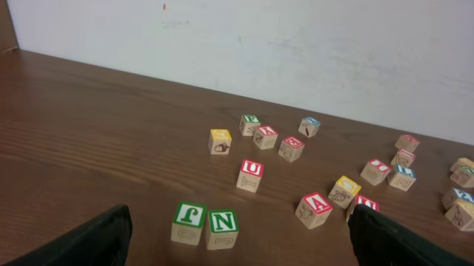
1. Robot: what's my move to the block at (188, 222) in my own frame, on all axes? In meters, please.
0.050 to the left, then 0.115 down, then 0.107 forward
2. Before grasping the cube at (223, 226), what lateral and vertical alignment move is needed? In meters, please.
0.015 to the left, then 0.122 down
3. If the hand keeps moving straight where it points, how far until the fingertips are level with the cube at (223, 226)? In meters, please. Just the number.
0.108
